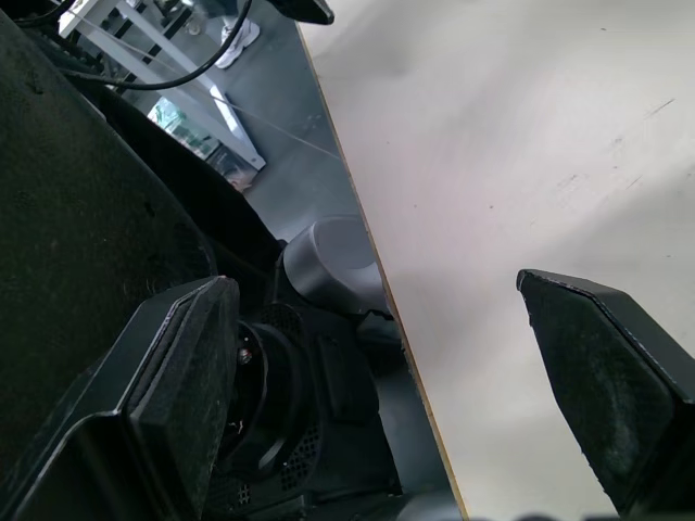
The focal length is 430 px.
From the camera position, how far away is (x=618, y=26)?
0.540ft

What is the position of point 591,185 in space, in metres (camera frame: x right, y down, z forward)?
(0.084, -0.026, 0.147)

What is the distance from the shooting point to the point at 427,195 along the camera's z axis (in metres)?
0.187

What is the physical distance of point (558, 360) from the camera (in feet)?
0.287

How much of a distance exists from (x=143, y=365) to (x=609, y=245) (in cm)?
13.7

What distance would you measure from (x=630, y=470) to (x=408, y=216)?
0.135 meters

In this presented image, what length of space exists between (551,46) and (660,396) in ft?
0.547

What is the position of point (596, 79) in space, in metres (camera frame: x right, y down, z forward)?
(0.094, -0.068, 0.161)

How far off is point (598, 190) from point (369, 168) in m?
0.105

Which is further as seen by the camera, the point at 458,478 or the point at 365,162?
the point at 365,162

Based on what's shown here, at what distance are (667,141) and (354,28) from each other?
0.199m

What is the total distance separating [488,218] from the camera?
0.544ft

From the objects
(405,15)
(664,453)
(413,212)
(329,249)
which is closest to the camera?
(664,453)

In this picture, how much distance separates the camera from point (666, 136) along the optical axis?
0.139 m

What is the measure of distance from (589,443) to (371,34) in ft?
0.819

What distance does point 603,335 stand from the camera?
0.072 m

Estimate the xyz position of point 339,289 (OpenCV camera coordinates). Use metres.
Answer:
(-0.009, 0.027, 0.372)

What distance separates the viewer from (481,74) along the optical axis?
0.195m

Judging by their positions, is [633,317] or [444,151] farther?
[444,151]

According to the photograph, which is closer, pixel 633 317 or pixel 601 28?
pixel 633 317

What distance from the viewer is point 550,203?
0.153m

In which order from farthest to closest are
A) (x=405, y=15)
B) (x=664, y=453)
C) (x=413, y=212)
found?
1. (x=405, y=15)
2. (x=413, y=212)
3. (x=664, y=453)

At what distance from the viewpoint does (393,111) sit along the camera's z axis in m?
0.220
